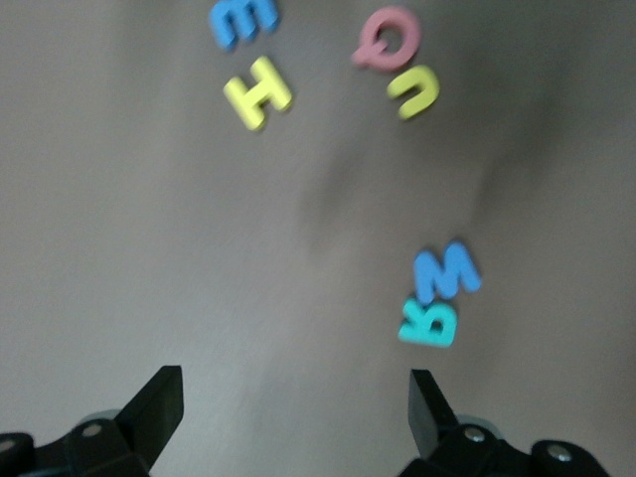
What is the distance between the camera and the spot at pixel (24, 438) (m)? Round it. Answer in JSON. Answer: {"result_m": 0.10}
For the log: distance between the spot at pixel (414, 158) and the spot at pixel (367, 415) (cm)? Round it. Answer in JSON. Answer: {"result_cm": 17}
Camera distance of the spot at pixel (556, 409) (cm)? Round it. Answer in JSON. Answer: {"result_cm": 25}
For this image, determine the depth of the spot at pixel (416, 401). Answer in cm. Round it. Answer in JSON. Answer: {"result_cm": 14}
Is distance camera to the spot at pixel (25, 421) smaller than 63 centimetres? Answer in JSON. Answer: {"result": true}
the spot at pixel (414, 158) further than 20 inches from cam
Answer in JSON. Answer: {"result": false}
